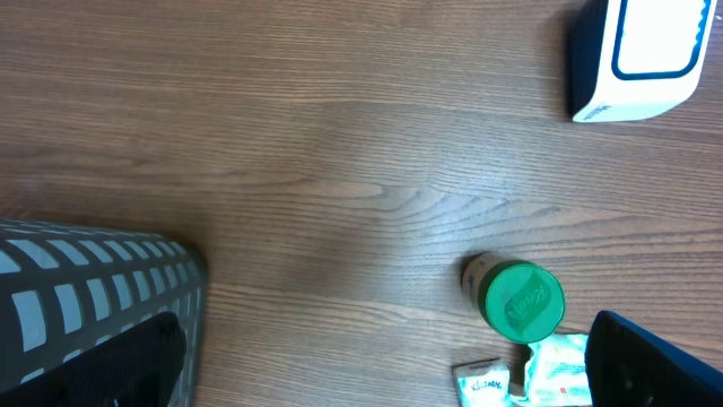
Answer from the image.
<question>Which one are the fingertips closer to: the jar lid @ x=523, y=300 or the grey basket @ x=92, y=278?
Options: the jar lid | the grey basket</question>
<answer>the grey basket</answer>
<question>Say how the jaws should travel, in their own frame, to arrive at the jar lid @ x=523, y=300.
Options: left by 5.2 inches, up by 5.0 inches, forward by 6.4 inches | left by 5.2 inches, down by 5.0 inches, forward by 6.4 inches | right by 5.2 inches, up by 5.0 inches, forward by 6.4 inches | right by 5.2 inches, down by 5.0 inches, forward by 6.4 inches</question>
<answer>right by 5.2 inches, down by 5.0 inches, forward by 6.4 inches</answer>
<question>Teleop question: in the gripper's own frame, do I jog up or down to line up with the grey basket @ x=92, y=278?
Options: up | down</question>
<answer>down</answer>
